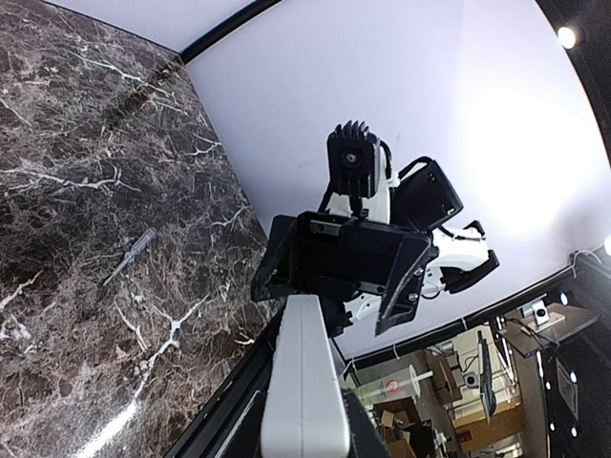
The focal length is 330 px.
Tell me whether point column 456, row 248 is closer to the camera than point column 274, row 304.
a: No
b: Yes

b: Yes

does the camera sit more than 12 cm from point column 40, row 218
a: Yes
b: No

a: Yes

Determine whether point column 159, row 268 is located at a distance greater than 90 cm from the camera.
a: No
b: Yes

a: No

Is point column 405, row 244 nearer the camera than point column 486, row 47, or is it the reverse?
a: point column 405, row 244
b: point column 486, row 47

a: point column 405, row 244

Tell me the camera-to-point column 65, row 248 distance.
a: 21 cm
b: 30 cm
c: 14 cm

b: 30 cm

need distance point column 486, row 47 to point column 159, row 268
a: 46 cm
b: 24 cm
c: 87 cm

c: 87 cm

